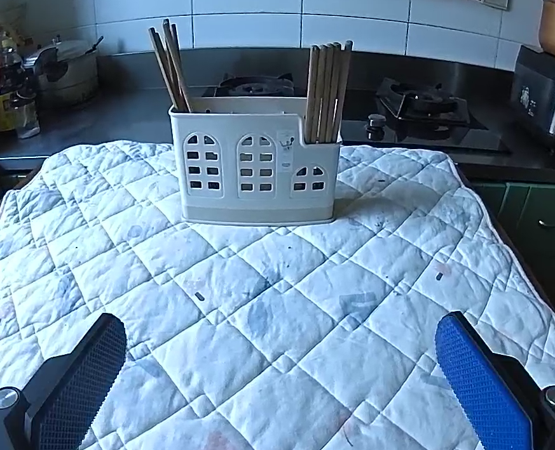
depth of the point at column 377, row 74
I need it in inches. Round it. About 44 inches.
What distance separates the point at column 377, row 200 from the camera, in inches? Round it. About 21 inches.
What distance separates the point at column 188, row 70 from the camera, in inches? Round it. About 44 inches.
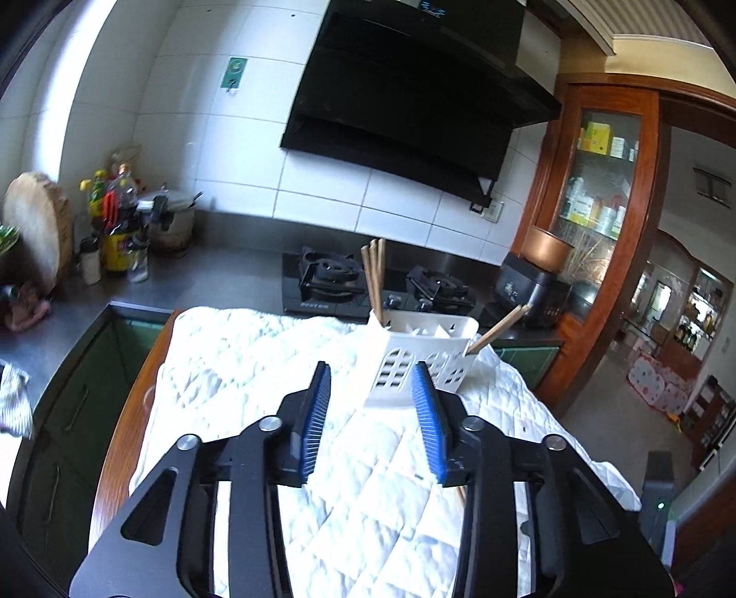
depth of the point at column 543, row 358
I need it in inches. Round it. About 40 inches.
What distance separates the point at column 394, row 337 from the camera, in inches? Round it. About 14 inches.
What distance separates the point at column 531, row 240 from the camera, in inches? Round it. About 40 inches.
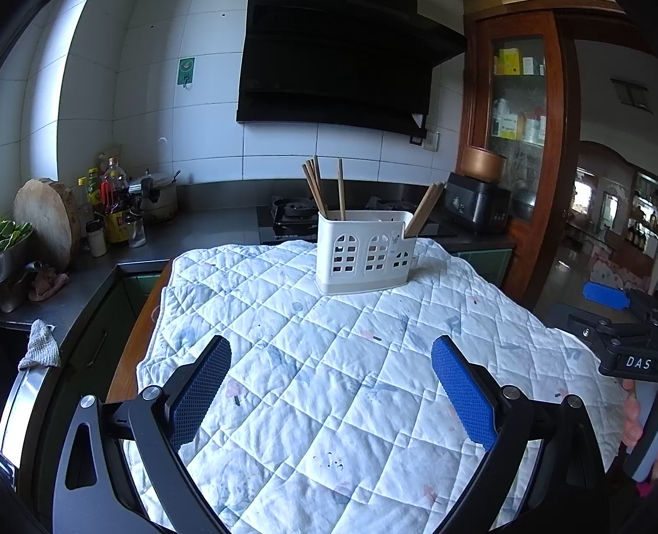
depth of the point at column 382, row 76
I need it in inches. Round it. About 36 inches.
What distance separates the point at column 354, row 315 from the camera, in inches? Round it. About 17 inches.
What distance separates the point at column 317, row 305 from the camera, in inches? Round it. About 18 inches.
